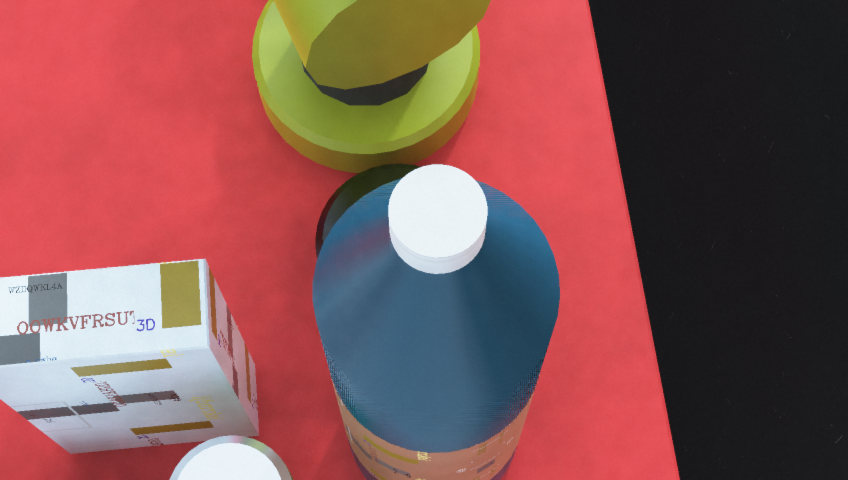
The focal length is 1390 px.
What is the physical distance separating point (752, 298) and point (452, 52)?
1.134 feet

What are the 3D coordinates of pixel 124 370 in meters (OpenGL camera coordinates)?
(-0.122, -0.053, -0.568)

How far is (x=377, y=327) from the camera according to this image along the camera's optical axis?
0.461 metres

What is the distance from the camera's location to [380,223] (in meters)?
0.455

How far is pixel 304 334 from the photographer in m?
0.729

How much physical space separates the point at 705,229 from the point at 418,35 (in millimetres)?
501

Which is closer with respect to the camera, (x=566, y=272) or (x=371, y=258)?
(x=371, y=258)

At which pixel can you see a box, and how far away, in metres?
[125, 357], 0.550 metres

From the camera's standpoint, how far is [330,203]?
71.8cm

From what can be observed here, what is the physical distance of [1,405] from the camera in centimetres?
71.7

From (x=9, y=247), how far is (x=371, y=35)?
9.89 inches

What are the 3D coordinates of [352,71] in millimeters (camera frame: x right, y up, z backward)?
(-33, 79, -650)

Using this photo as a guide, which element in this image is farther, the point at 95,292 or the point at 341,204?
the point at 341,204

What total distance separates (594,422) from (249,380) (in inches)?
6.97

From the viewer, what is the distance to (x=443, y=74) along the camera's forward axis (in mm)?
741

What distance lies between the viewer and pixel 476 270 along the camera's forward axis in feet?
1.448

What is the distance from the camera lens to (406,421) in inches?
19.80

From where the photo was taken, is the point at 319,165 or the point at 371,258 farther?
the point at 319,165
